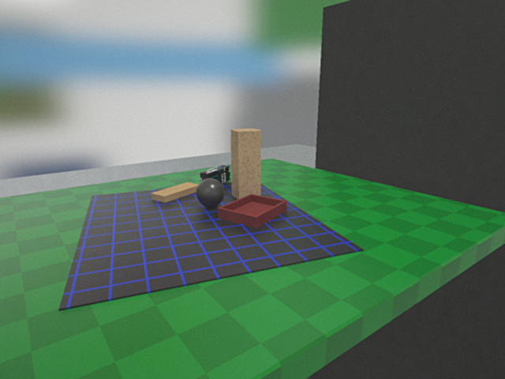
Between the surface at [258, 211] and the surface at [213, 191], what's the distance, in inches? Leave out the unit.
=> 2.8
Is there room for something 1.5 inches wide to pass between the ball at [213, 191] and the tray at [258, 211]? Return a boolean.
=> False
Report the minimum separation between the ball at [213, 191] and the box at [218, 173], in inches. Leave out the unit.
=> 2.9
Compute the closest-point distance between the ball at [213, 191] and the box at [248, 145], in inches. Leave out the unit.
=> 1.2
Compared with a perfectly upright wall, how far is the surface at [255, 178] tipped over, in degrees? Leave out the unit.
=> 0
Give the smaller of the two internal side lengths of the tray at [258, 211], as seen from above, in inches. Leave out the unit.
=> 2.2
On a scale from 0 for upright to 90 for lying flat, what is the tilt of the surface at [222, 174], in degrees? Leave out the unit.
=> 0
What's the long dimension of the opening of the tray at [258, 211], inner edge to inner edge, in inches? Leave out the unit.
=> 2.9
